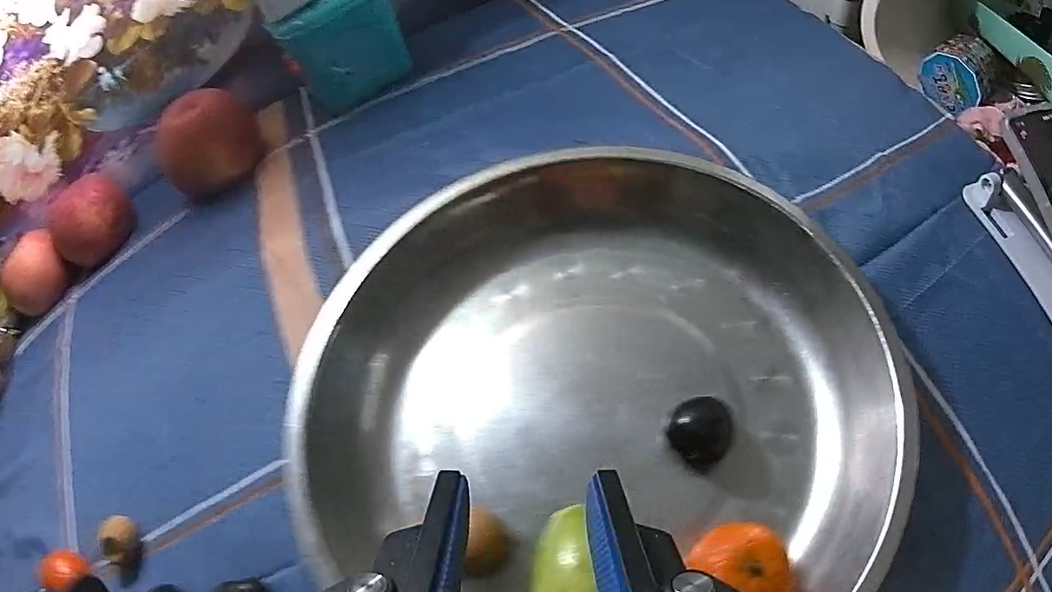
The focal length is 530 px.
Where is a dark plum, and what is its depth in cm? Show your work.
Position in the image: (700, 431)
Edge pixels: (674, 453), (729, 409)
Apparent span = sqrt((729 - 674)**2 + (453 - 409)**2) = 70 px
Actual span ~ 2.5 cm
Distance from the camera = focal length * actual span / apparent span = 530 * 2.5 / 70 = 18.9 cm
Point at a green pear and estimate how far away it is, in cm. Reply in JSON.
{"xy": [565, 588], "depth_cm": 14.8}
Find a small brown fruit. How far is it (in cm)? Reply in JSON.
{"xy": [487, 540], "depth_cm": 17.9}
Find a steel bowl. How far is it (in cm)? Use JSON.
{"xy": [439, 240], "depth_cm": 22.9}
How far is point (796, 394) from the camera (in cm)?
19.1
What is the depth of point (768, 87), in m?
0.28
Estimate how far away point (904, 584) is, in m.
0.15
